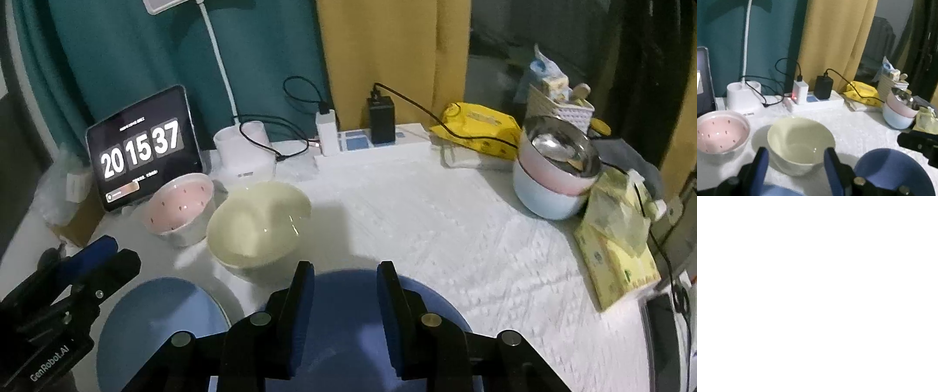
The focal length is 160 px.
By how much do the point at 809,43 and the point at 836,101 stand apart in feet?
0.661

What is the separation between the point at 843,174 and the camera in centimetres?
8.4

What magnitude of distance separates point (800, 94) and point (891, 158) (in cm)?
27.4

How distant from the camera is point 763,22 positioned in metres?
0.345

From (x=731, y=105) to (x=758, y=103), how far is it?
0.247ft

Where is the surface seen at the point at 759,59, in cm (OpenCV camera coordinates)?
(-15.4, -10.8, 39.4)

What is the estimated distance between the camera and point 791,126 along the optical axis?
299 mm

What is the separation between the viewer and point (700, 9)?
0.258 meters

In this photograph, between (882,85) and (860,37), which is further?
(882,85)

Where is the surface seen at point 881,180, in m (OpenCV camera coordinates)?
(0.132, 0.153, 0.252)

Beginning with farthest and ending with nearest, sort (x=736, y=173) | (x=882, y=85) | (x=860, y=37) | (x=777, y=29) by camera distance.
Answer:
(x=882, y=85), (x=860, y=37), (x=777, y=29), (x=736, y=173)

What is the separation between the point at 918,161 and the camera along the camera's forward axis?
343 mm

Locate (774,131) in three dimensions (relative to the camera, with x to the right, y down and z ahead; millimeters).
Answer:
(-77, 59, 265)

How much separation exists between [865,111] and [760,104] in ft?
1.121

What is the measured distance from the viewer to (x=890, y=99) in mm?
441

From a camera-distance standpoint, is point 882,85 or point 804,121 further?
point 882,85

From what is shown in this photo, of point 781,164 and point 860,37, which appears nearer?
point 781,164

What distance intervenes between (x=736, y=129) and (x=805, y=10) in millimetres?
375

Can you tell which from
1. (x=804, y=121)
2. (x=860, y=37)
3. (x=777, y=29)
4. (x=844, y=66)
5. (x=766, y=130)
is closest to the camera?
(x=804, y=121)

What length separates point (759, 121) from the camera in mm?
360

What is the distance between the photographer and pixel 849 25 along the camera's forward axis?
418mm

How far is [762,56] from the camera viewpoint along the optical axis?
1.293 feet

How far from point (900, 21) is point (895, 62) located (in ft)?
1.322
